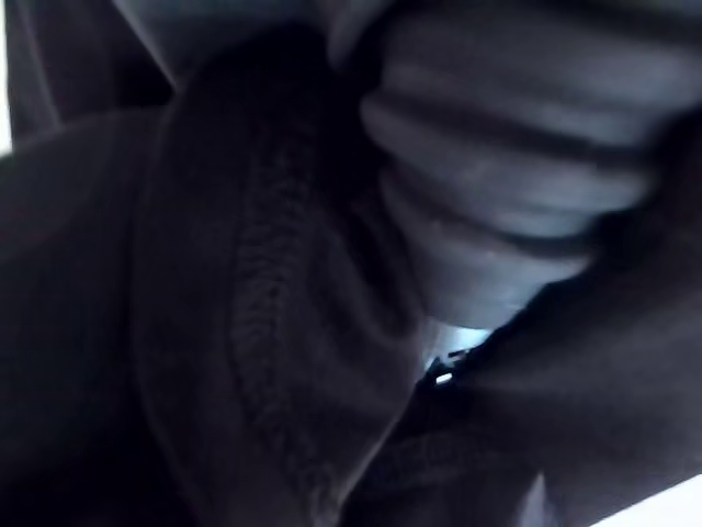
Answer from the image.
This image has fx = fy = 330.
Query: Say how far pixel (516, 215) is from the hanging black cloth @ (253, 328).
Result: ~2.0 inches
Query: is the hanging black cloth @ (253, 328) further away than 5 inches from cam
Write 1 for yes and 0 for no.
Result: 0
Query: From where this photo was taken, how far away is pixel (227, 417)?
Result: ~2.1 inches
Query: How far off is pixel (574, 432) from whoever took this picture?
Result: ~3.2 inches
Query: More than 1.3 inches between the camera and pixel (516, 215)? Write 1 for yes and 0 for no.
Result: 1
